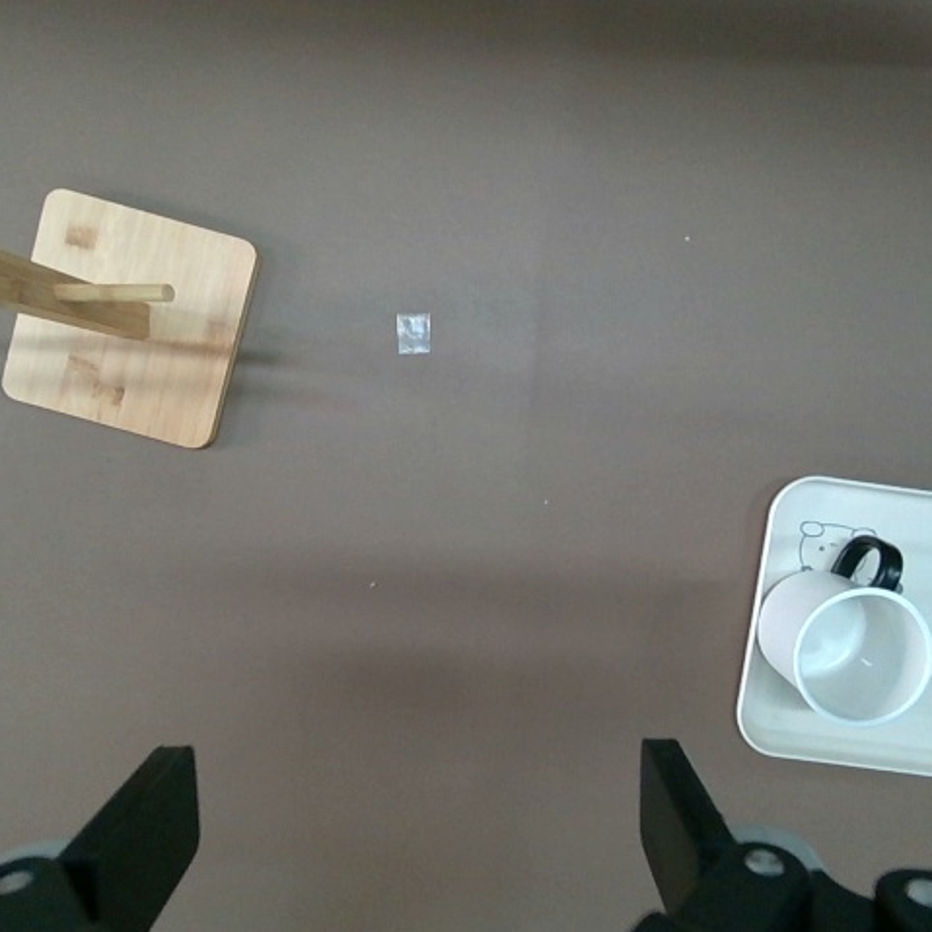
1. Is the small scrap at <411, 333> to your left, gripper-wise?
yes
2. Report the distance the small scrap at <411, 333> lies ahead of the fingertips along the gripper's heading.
about 41.5 centimeters
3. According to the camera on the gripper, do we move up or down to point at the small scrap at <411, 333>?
up
